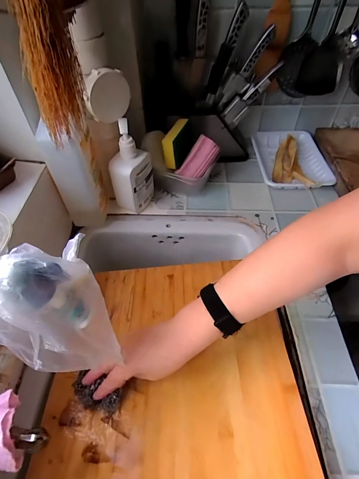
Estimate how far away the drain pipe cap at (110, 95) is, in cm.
47.1
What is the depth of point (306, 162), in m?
0.691
